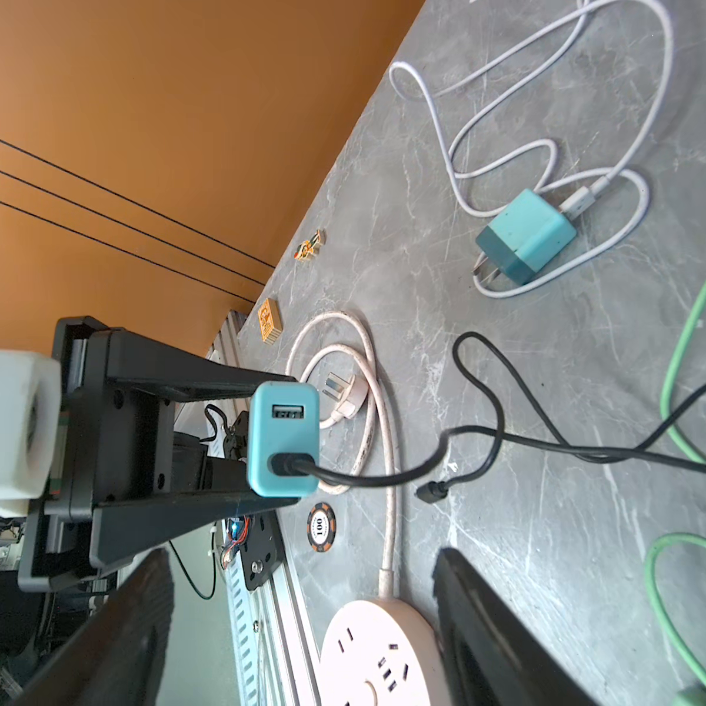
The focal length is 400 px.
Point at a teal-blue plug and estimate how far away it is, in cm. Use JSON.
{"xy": [529, 233], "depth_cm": 25.0}
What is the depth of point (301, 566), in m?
0.383
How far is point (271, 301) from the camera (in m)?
0.564
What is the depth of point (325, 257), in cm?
49.2
